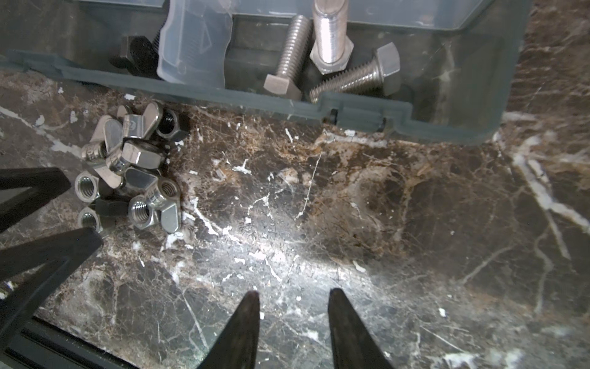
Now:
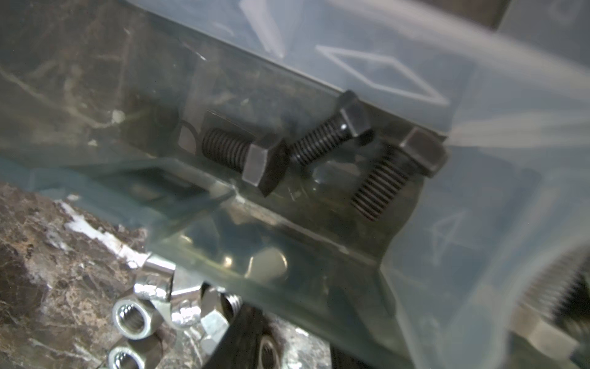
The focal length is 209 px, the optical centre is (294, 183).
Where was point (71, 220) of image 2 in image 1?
[52, 144]
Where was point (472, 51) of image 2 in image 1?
out of view
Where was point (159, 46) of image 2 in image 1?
[88, 19]
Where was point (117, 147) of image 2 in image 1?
[74, 86]
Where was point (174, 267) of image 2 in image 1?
[106, 139]
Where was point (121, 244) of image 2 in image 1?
[82, 150]
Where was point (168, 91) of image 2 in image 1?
[96, 42]
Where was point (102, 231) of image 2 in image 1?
[70, 144]
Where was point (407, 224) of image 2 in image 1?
[223, 68]
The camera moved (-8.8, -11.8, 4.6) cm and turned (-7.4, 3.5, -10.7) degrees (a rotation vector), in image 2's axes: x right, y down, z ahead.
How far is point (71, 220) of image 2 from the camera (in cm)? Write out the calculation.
Same point in image 1: (52, 144)
Lens distortion: small
Without the rotation = (52, 144) rotated by (7.4, -3.5, 10.7) degrees = (22, 59)
Parallax in y = 59 − 220 = -161 px
Pixels from centre = 59 − 183 = -124 px
Depth = (focal length × move down − pixels from centre × move ahead) ÷ parallax = (209 × (-11.8) − (-124) × 4.6) ÷ (-161) = (-2466.2 − (-570.4)) ÷ (-161) = -1895.8 ÷ (-161) = 11.8 cm
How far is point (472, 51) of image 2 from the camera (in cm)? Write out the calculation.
Same point in image 1: out of view, so can't triangulate
Estimated depth ≈ 7.9 cm
